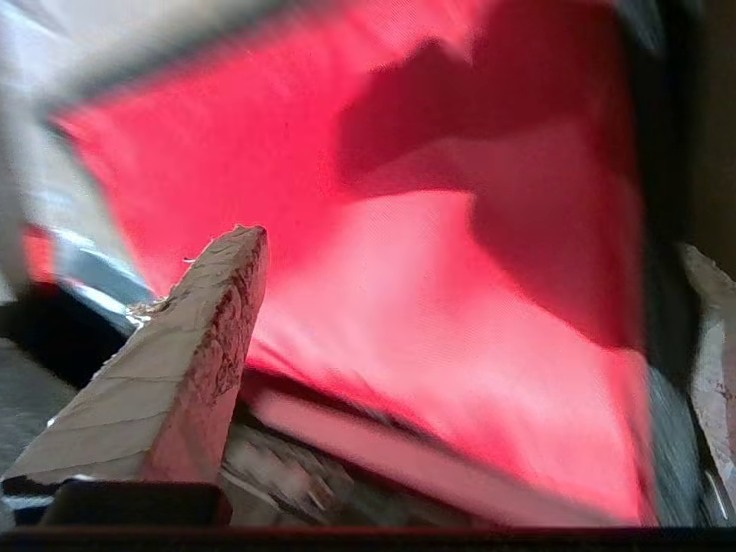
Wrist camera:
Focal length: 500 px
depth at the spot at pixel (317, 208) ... 0.231 m
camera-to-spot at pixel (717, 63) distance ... 0.120 m
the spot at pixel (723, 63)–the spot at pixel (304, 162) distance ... 0.164 m
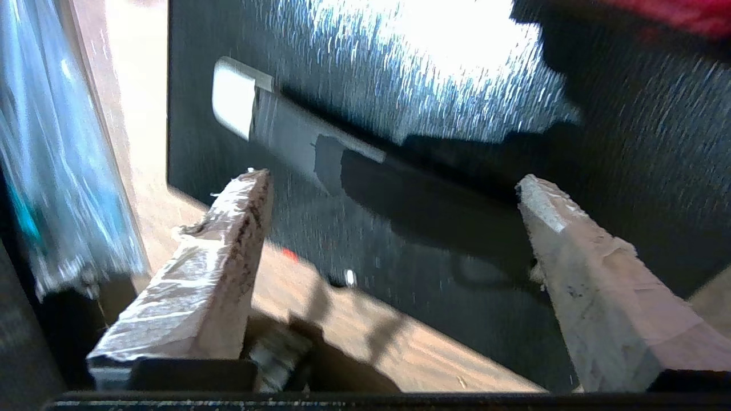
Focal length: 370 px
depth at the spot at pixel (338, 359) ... 0.516 m
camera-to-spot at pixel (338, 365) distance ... 0.522 m
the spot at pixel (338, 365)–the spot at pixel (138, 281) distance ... 0.344 m
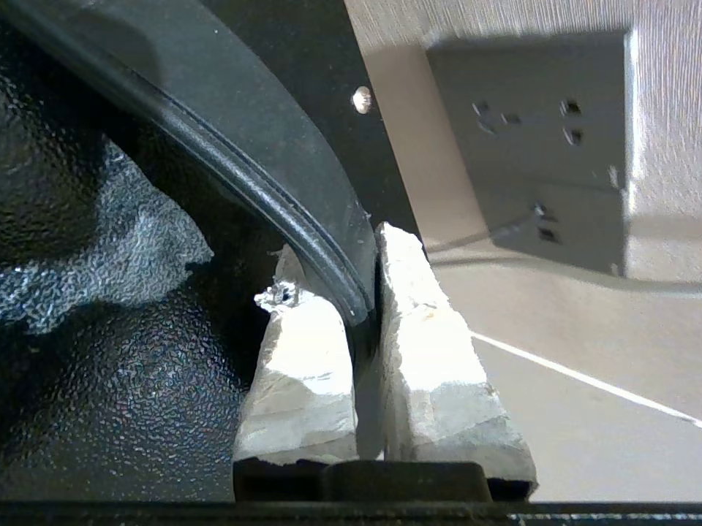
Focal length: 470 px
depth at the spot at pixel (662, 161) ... 0.226 m
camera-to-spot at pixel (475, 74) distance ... 0.234 m
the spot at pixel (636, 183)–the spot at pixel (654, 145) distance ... 0.025 m
